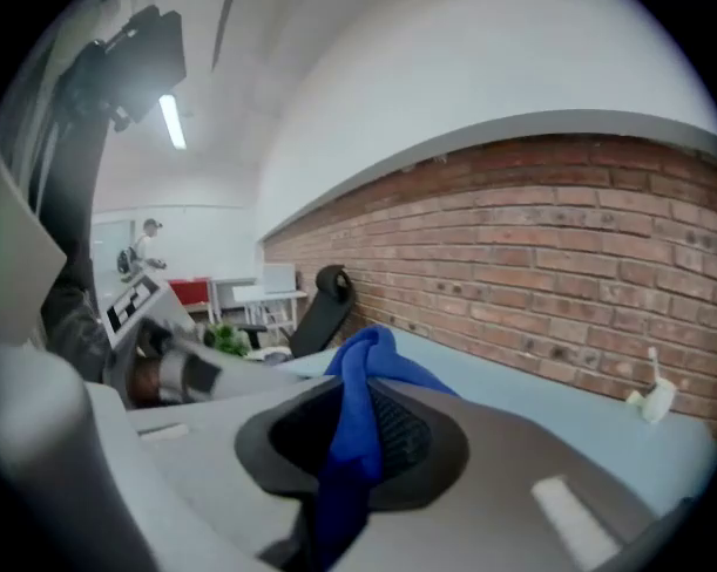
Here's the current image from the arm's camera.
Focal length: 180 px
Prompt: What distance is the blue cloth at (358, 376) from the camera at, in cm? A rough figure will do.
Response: It's roughly 10 centimetres from the lens.

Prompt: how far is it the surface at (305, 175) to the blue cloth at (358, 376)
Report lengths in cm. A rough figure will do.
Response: roughly 140 centimetres

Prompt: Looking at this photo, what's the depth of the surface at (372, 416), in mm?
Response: The depth is 89 millimetres.

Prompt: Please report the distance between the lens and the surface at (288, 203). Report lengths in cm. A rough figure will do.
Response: That's 146 centimetres.

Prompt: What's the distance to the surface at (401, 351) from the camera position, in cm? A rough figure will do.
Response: I'd say 58 centimetres.

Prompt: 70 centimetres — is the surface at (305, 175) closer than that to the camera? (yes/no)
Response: No.

